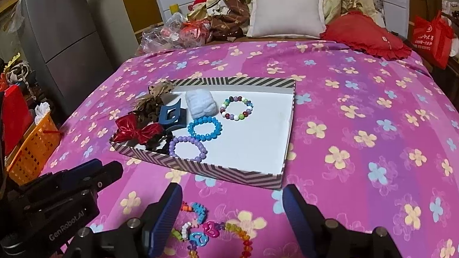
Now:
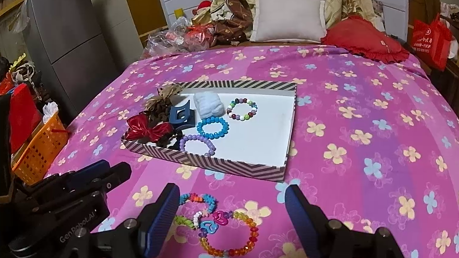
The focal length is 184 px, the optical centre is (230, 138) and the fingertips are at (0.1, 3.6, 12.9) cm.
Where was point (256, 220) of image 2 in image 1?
[250, 232]
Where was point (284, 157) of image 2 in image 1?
[282, 162]
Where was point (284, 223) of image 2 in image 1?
[281, 236]
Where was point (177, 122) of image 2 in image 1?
[167, 122]
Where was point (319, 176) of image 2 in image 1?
[319, 183]
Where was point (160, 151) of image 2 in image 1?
[148, 154]
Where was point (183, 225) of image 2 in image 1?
[172, 236]
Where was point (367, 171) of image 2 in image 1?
[372, 176]
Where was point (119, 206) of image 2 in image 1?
[107, 212]
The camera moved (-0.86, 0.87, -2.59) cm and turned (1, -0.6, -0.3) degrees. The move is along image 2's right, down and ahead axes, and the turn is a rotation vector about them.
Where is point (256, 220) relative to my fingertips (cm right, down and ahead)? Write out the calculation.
In image 1: (250, 232)
Lens distortion: too large to triangulate
Depth by eye ~ 21.7 cm
Right of the camera ~ 3.3 cm
Down from the camera ~ 10.4 cm
Offset = (right, down, depth) - fingertips = (3.3, 10.4, 21.7) - (0.1, 3.6, 12.9) = (3.2, 6.8, 8.8) cm
Would closing now pinch that exact spot? no
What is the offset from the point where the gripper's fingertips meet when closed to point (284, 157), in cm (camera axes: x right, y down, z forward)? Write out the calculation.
In image 1: (282, 162)
Lens distortion: small
Corrected for the turn = (282, 162) rotated by (-1, 0.6, 0.3) degrees = (284, 166)
Disparity in y = 166 - 157 = 9 px, too small to triangulate
Depth by eye ~ 27.9 cm
Right of the camera ~ 8.5 cm
Down from the camera ~ 2.9 cm
Offset = (right, down, depth) - fingertips = (8.5, 2.9, 27.9) - (0.1, 3.6, 12.9) = (8.4, -0.7, 15.0) cm
Would closing now pinch that exact spot? no
